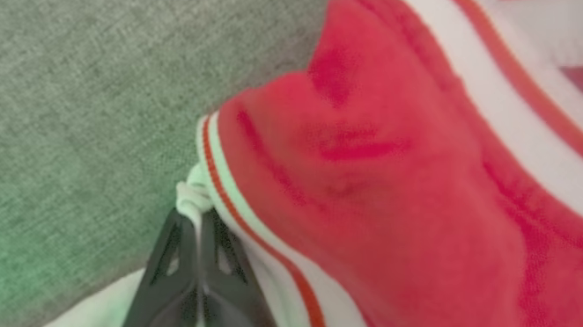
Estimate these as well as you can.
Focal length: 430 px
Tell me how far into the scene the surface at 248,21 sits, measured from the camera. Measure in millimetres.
Roughly 103 millimetres.
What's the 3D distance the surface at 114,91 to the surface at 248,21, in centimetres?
Roughly 3.6 centimetres.
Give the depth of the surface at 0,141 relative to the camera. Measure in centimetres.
Roughly 9.2 centimetres.
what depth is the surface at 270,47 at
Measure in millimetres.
Roughly 104 millimetres.
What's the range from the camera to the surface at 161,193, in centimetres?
Roughly 10.1 centimetres.
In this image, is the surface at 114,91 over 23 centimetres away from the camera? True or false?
False.
